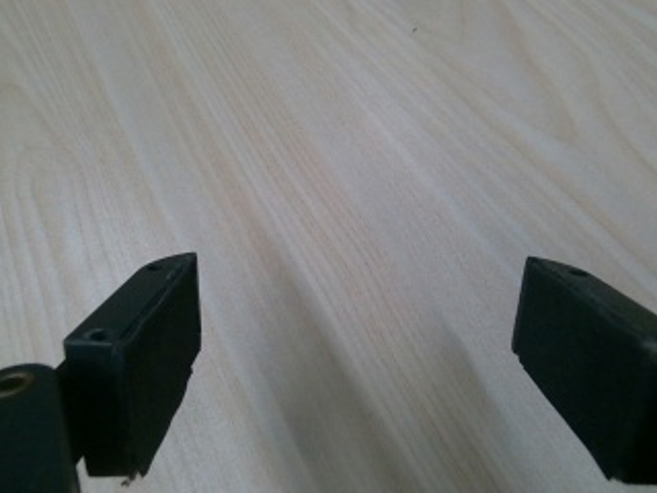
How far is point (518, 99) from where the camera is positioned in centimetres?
16.0

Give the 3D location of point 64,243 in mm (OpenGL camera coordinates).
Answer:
(-92, 1, -152)

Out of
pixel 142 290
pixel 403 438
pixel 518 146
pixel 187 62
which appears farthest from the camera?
pixel 187 62

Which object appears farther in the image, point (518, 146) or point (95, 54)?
point (95, 54)

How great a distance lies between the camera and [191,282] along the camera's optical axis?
0.295 ft

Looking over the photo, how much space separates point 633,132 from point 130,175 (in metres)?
0.175

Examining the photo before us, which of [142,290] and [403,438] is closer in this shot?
[142,290]

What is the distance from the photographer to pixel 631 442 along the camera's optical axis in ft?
0.221

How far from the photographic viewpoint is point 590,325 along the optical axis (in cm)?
7.5

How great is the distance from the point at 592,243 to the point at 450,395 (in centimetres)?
6.5

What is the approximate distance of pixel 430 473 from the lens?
0.119 meters

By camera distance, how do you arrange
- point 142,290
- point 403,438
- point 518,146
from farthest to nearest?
point 518,146 → point 403,438 → point 142,290

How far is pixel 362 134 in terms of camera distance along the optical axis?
0.524ft

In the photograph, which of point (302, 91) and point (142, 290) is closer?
point (142, 290)

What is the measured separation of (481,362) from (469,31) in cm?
12.4

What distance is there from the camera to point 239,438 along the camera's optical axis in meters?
0.126

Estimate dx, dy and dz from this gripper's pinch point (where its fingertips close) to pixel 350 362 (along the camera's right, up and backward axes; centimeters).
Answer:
(0.1, -2.8, -1.9)

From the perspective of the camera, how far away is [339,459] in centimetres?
12.2

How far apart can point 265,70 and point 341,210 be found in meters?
0.068

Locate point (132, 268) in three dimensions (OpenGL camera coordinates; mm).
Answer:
(-66, -7, -147)

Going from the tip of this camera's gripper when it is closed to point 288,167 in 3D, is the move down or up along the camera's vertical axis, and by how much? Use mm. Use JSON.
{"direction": "up", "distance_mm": 34}

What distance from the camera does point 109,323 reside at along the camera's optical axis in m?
0.067

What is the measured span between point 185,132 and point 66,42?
7.9 centimetres

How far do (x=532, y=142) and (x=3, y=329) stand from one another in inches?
7.39

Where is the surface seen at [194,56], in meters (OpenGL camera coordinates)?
(-0.055, 0.078, -0.180)

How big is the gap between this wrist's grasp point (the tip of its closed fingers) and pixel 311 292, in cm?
3.0

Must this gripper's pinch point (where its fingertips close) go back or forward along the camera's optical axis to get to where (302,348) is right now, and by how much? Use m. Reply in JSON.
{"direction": "forward", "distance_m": 0.021}
